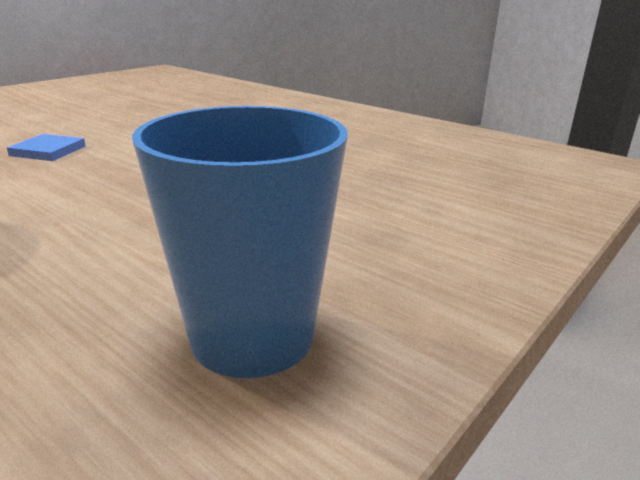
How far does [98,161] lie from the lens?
1.515 feet

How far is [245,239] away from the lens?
0.604 feet

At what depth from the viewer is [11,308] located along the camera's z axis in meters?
0.265

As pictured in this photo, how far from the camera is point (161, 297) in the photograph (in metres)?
0.276

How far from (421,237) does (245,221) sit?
0.187 m

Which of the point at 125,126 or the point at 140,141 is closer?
the point at 140,141

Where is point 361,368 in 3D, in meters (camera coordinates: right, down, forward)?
(0.018, 0.056, 0.230)

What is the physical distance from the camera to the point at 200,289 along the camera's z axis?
0.658ft

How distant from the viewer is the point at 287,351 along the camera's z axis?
22.3 centimetres

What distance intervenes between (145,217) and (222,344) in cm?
17.8

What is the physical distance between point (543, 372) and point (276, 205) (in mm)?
1619

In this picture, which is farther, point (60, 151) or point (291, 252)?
point (60, 151)

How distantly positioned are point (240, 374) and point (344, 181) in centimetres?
23.8

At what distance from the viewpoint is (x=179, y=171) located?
0.173 meters

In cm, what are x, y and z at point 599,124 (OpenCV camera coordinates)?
(77.1, -31.9, 147.0)

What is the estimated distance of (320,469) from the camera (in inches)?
7.23

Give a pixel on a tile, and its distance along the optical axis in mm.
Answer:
(46, 147), 468 mm

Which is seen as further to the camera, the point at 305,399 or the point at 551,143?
the point at 551,143
